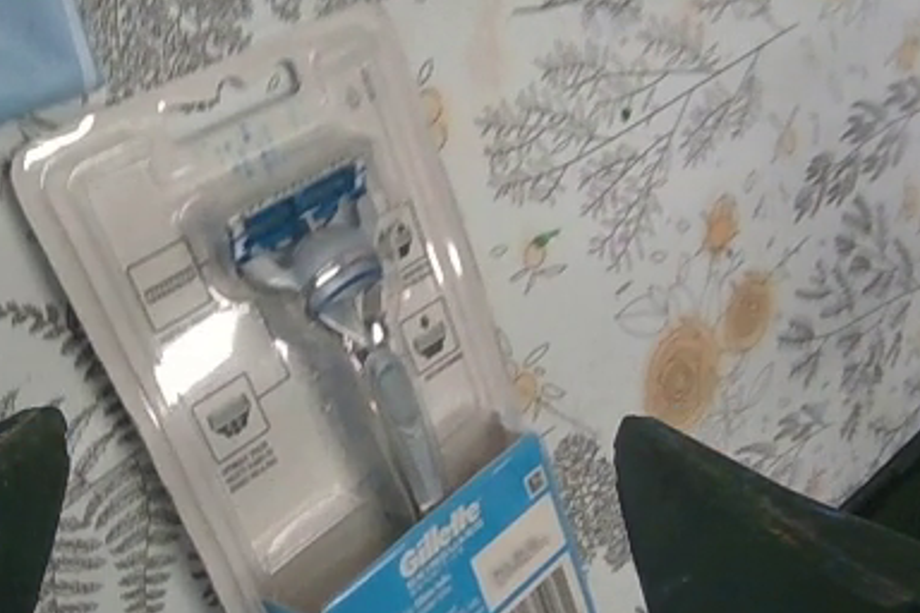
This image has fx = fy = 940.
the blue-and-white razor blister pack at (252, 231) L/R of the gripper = left
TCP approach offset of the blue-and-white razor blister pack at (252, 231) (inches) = 3
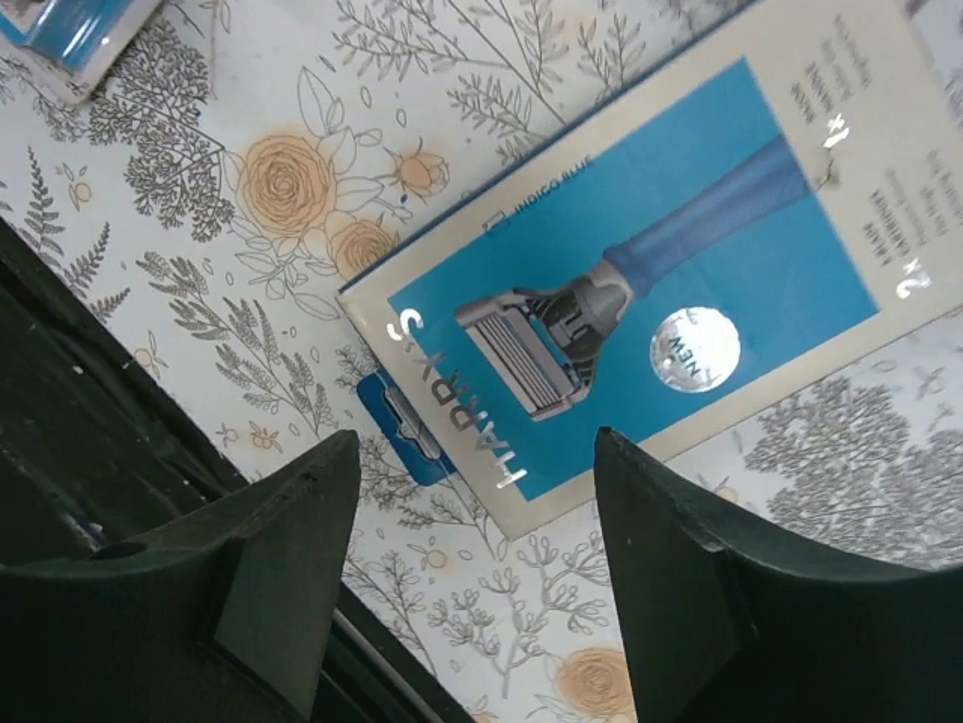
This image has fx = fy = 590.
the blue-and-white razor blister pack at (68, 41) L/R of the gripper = left
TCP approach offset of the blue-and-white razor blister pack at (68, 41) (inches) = 6
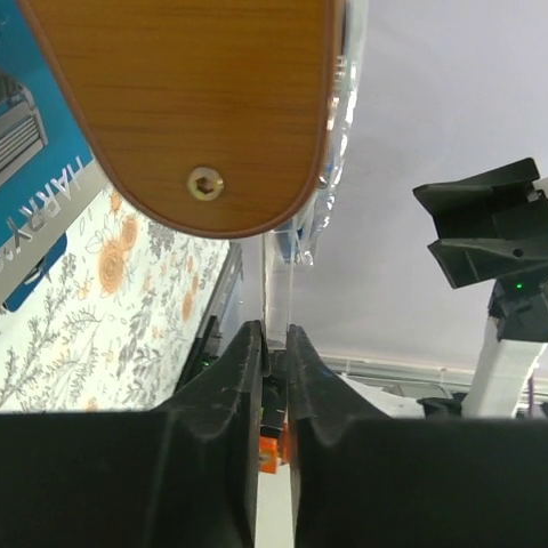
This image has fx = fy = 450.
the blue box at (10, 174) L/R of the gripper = left
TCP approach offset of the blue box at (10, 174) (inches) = 2
